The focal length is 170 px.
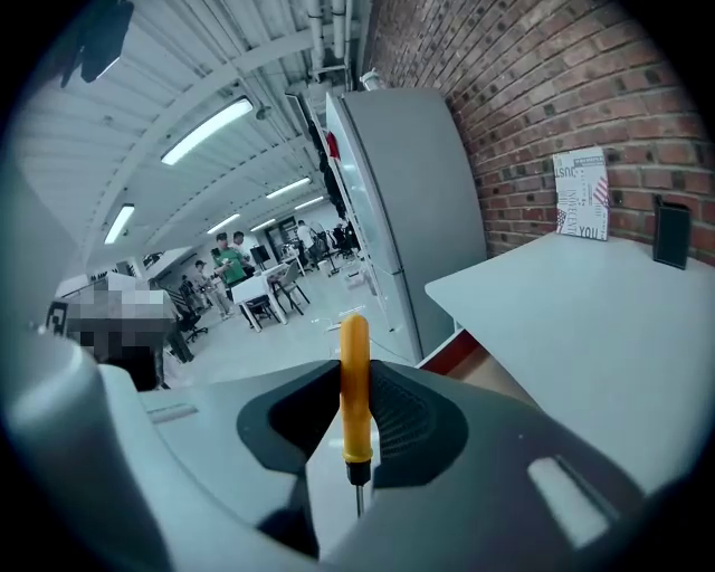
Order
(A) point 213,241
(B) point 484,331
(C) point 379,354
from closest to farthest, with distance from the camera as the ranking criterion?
(B) point 484,331 < (C) point 379,354 < (A) point 213,241

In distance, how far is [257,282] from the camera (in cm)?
205.7

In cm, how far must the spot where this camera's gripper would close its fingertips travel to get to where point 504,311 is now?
26.8

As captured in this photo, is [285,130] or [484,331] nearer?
[484,331]

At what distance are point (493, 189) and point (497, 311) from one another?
750mm

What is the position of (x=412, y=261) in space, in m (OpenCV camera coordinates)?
(0.244, -0.076, 0.711)

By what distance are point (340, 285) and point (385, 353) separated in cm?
196.9

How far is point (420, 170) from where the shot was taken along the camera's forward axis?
2.004 feet

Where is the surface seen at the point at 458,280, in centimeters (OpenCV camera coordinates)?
(23.5, 0.4, 35.4)

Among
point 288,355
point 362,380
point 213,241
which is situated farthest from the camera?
point 213,241

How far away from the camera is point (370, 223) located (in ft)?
2.506

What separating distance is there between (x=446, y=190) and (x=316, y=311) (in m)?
2.113

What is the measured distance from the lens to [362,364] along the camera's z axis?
0.338ft

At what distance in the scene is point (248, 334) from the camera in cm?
231.0

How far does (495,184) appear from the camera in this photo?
23.18 inches

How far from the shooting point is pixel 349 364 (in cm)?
10.3

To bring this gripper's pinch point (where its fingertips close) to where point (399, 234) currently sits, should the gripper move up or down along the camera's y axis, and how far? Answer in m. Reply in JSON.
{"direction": "up", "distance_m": 0.242}

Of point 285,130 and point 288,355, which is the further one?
point 285,130

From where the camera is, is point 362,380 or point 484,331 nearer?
point 362,380

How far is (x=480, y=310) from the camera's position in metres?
0.245

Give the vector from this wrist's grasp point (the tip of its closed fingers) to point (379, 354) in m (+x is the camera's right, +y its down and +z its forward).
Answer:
(0.176, 0.515, 1.091)

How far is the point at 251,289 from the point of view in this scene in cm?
207.7

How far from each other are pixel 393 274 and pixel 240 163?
3.561 m

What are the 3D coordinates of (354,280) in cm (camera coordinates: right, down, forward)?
(-3.5, 2.5, 269.4)

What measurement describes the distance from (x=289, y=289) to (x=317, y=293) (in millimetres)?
716

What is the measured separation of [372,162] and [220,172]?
344.2 centimetres

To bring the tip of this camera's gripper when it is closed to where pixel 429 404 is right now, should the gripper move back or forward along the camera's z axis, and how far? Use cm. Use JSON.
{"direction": "back", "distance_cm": 4.8}
